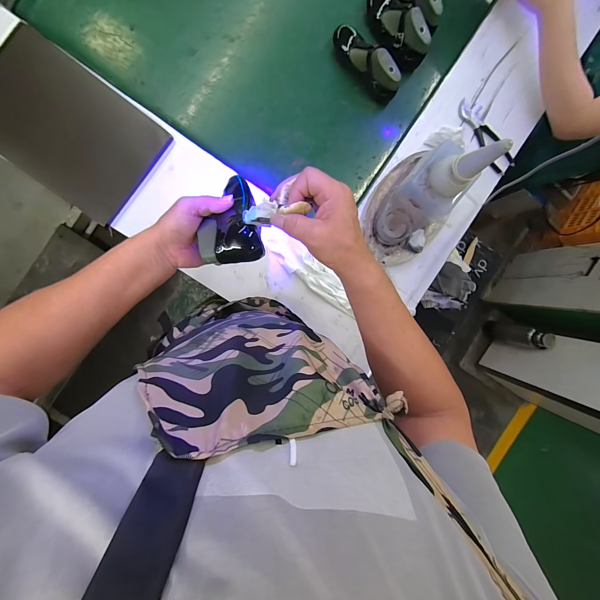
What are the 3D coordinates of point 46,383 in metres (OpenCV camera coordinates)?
(-0.279, 0.092, 0.308)

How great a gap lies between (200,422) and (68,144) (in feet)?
2.341

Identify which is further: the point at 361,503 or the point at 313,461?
the point at 313,461

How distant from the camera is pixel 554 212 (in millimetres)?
1489

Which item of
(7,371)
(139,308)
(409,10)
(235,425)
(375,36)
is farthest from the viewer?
(139,308)

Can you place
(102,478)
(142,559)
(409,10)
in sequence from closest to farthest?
(142,559) < (102,478) < (409,10)

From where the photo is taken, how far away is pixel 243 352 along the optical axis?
10.76 inches

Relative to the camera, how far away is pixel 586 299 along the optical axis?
1033mm

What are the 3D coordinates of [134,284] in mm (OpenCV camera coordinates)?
(-209, -19, 353)

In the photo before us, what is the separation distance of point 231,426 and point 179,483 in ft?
0.143

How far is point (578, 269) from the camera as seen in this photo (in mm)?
1122

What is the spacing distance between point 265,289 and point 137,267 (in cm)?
31.5

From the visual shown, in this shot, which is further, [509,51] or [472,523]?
[509,51]

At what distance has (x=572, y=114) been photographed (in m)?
0.638

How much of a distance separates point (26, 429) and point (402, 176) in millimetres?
725

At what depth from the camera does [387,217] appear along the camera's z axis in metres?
0.630

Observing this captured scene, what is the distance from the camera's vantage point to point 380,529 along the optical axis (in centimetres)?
15.9

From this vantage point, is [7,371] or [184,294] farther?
[184,294]

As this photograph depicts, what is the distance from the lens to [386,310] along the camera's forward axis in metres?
0.332

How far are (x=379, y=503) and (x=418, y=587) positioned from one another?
0.038 meters

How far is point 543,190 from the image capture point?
3.199 ft

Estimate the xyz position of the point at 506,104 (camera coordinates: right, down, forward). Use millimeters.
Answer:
(496, -470, 673)

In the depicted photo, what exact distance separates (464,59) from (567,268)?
97.4 cm
